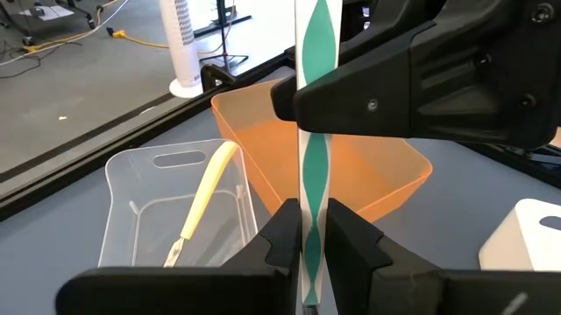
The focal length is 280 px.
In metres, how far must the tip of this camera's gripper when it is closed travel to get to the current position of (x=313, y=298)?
0.033

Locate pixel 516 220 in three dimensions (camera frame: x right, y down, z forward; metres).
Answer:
(0.225, 0.058, 0.270)

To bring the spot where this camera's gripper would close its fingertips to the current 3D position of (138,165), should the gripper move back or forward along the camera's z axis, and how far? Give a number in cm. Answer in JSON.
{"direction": "forward", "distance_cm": 19.7}

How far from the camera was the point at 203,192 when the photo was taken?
0.289m

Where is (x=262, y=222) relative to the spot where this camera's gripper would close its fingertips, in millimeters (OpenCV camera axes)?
(-35, 56, 232)

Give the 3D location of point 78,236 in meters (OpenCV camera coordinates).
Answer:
(-0.230, 0.086, 0.316)

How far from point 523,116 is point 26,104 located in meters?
2.566

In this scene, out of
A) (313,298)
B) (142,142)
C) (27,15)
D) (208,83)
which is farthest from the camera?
(27,15)

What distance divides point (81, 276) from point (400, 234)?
0.356m

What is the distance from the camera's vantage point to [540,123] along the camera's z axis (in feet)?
0.294

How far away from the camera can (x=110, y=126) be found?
1762 mm

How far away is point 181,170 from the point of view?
1.079ft

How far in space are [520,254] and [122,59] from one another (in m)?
2.768

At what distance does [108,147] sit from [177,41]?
5.361 ft

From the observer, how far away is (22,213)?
1.087ft

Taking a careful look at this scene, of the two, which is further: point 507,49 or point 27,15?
point 27,15

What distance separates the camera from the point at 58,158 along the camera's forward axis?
1558 millimetres

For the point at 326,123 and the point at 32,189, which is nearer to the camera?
the point at 326,123

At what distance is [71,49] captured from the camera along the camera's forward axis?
2.451 meters

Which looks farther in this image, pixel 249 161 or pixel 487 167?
pixel 487 167

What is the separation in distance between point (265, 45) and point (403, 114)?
2711mm

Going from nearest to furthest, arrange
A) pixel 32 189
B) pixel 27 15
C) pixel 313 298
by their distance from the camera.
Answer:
pixel 313 298, pixel 32 189, pixel 27 15

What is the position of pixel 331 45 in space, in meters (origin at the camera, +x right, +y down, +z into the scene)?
(0.014, -0.032, 0.079)

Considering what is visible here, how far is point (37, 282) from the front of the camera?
28.0cm

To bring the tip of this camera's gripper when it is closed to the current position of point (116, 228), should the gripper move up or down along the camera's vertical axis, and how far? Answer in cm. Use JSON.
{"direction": "down", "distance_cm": 5.1}

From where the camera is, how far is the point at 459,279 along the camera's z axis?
0.115 ft

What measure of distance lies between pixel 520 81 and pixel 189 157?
1.027 feet
